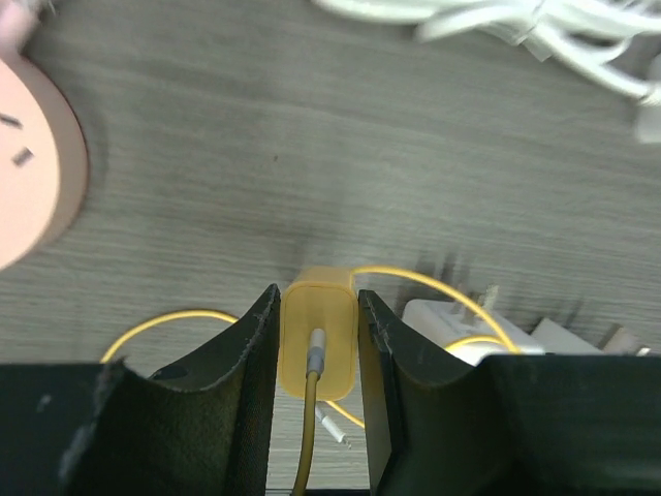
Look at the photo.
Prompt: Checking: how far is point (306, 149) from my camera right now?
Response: 209mm.

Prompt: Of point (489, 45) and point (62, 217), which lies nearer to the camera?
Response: Point (62, 217).

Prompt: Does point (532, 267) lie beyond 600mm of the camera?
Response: No.

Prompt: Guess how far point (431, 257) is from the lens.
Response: 238mm.

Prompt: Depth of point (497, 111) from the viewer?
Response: 224mm.

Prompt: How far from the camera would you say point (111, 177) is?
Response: 194mm.

